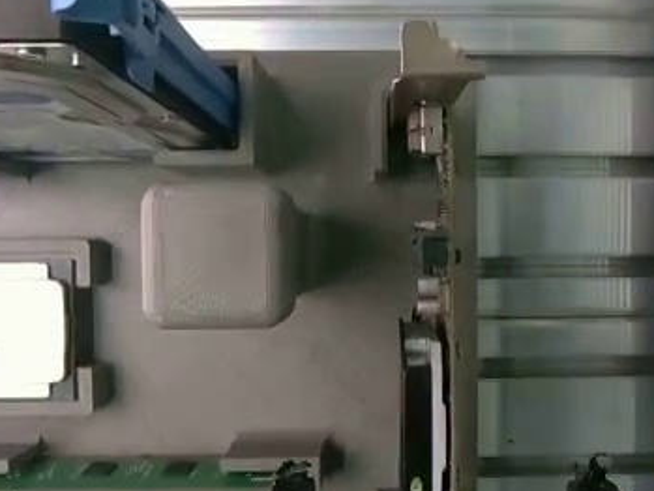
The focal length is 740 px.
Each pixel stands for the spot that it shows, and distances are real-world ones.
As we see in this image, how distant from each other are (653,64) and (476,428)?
159 mm

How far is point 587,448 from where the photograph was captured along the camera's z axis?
0.925ft

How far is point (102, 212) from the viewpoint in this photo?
291 mm

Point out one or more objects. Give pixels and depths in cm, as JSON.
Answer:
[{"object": "green memory stick", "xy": [92, 475], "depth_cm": 27.4}, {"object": "gpu", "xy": [424, 450], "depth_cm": 20.8}, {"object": "blue carrier", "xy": [128, 2], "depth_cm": 14.4}]

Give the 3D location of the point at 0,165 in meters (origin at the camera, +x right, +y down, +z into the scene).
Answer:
(-0.115, -0.028, 0.276)

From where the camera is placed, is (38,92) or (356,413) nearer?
(38,92)

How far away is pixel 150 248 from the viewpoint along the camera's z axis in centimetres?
14.9

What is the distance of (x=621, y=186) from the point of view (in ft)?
0.921

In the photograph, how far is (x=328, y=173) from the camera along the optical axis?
28.6 cm

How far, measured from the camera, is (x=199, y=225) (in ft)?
0.482

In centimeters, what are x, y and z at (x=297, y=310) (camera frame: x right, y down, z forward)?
(-1.1, 2.5, 28.7)

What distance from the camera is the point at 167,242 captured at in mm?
148

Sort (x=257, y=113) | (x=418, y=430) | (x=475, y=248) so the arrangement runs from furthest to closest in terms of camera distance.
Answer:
(x=475, y=248) → (x=257, y=113) → (x=418, y=430)

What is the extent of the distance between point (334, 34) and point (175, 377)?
0.146m

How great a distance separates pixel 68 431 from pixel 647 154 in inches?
9.81

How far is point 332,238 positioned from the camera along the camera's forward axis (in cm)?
28.5

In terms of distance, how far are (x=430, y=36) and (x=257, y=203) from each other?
0.054m

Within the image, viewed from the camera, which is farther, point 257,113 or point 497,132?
point 497,132
